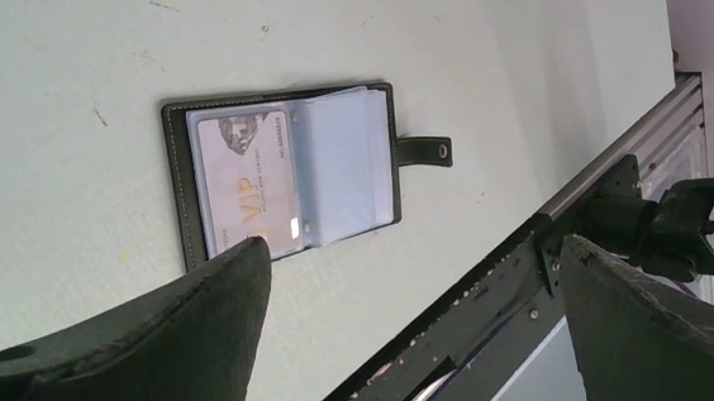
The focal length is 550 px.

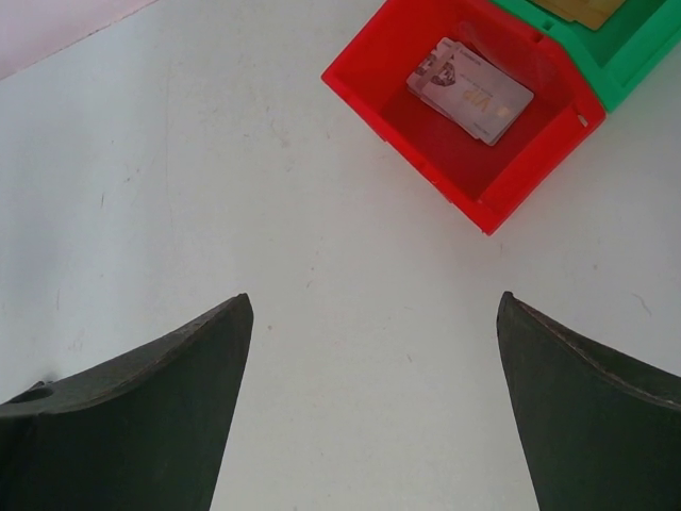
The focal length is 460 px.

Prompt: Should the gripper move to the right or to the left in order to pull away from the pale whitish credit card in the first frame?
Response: right

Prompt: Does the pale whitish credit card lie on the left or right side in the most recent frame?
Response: right

